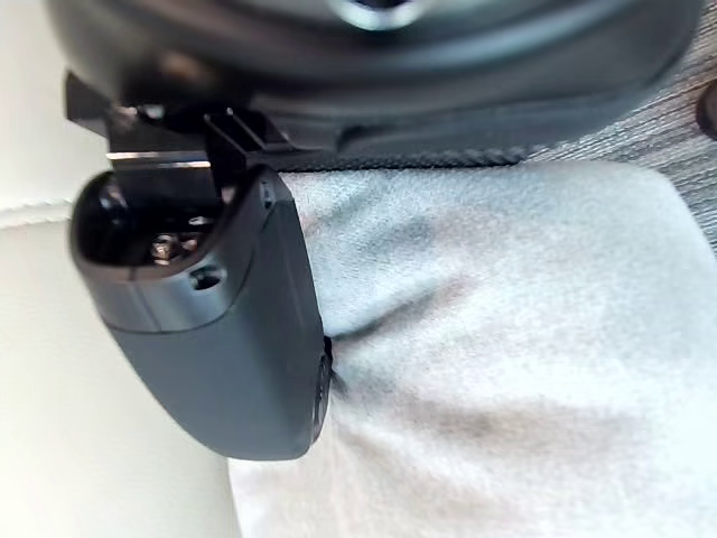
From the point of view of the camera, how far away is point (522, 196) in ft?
0.254

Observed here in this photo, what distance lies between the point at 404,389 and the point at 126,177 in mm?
73

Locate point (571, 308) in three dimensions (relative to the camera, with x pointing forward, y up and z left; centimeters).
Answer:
(8.3, -0.9, -5.0)

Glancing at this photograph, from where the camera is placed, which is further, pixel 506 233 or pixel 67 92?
pixel 506 233

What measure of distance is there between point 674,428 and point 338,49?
0.086 meters

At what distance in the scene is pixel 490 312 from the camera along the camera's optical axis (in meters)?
0.079

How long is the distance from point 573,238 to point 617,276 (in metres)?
0.014

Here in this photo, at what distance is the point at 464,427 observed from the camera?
7.9 centimetres

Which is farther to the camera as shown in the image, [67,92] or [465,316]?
[465,316]

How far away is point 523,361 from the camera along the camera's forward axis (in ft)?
0.246

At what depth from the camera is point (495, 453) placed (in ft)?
0.245

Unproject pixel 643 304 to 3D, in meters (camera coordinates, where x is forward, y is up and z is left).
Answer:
(0.078, -0.007, -0.065)

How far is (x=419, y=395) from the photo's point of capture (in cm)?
8.4

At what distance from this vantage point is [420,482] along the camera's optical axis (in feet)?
0.278

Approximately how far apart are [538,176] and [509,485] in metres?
0.067

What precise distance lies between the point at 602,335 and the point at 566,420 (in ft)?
0.067

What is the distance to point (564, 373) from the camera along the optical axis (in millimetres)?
71

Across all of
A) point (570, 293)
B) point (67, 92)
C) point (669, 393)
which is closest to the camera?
point (67, 92)

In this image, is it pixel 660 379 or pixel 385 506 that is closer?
pixel 660 379

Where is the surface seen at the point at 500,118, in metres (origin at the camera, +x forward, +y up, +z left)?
(0.044, 0.020, -0.017)

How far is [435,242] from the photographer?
9.3 cm

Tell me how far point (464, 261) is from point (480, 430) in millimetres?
43

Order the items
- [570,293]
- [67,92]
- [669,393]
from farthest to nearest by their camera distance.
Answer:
[570,293] → [669,393] → [67,92]
